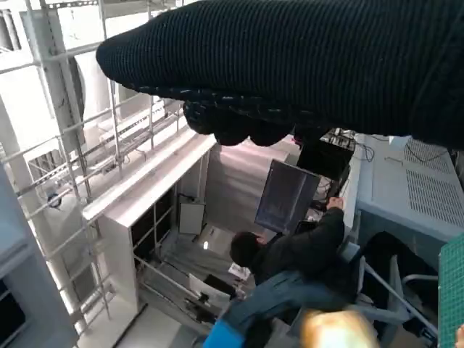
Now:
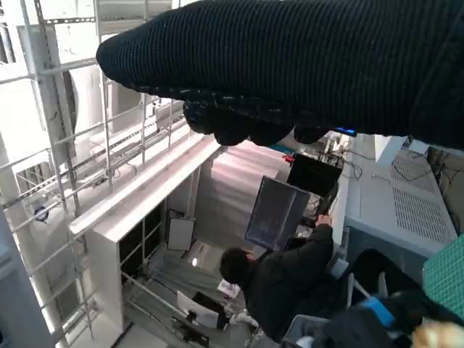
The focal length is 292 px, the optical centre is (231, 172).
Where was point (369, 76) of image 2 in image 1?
on the gripper
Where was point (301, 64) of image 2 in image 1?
on the gripper
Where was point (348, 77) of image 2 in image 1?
on the gripper
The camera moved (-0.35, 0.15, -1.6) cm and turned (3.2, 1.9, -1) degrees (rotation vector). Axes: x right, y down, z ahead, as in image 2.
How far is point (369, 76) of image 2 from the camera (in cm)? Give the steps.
Same point in image 1: it moves with the camera, so can't triangulate
Depth: about 5.7 cm
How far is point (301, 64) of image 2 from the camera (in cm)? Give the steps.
Same point in image 1: it moves with the camera, so can't triangulate
Depth: about 6.1 cm
